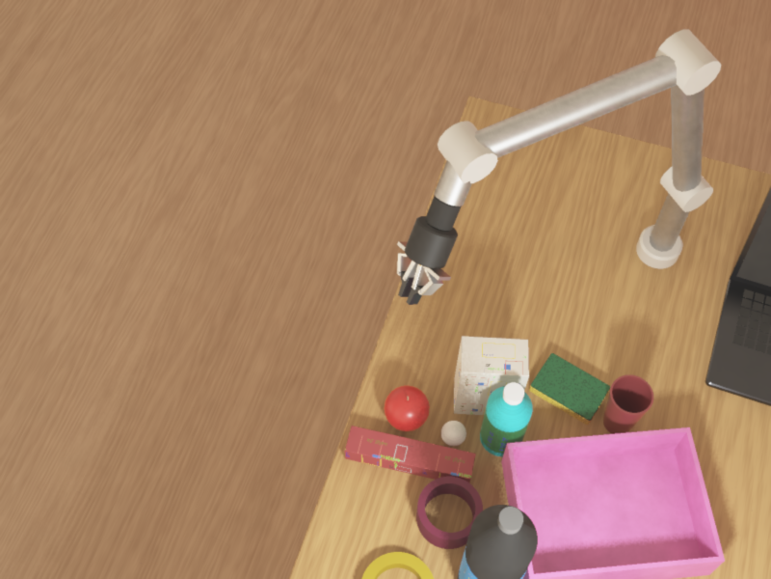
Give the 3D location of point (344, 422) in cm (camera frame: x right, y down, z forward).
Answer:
(-10.2, 32.9, 257.7)

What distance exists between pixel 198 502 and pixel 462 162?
139.9cm

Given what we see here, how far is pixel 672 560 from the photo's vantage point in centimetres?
156.8

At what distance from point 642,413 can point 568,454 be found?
0.441 ft

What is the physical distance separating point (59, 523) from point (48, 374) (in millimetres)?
394

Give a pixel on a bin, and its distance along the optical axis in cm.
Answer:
(615, 506), 160.9 cm

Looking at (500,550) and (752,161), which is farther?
(752,161)

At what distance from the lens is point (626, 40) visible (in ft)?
10.61

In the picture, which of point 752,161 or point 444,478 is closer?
point 444,478

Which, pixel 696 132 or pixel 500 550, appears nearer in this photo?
pixel 500 550

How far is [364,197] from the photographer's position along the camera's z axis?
9.580ft

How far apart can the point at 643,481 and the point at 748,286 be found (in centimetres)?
41.7

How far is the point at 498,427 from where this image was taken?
5.110 feet

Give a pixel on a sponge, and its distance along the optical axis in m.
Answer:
(570,388), 1.686 m

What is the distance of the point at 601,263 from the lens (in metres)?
1.83

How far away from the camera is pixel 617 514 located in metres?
1.60

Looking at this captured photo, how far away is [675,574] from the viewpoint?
1.54 m

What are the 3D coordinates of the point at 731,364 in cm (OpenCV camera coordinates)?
(57.5, 12.4, 172.6)

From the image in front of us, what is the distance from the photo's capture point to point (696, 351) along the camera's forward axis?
1750mm
